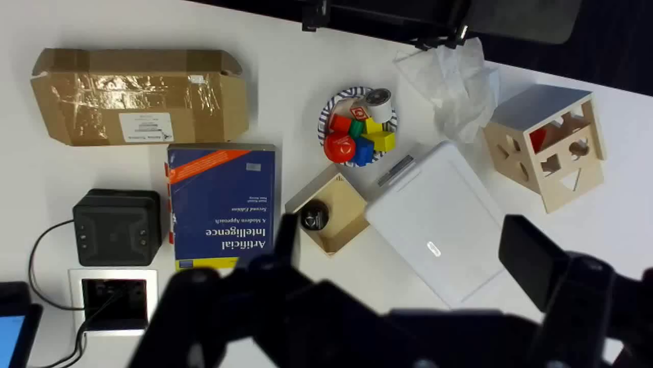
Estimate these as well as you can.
Which direction, left or right, would you tug the cardboard box at [148, 101] to get it nearer the middle of the image?
right
A vertical line starts at the photo's centre and slides sideways. To cross the book before reaching a side edge, which way should it slide, left or right?
left
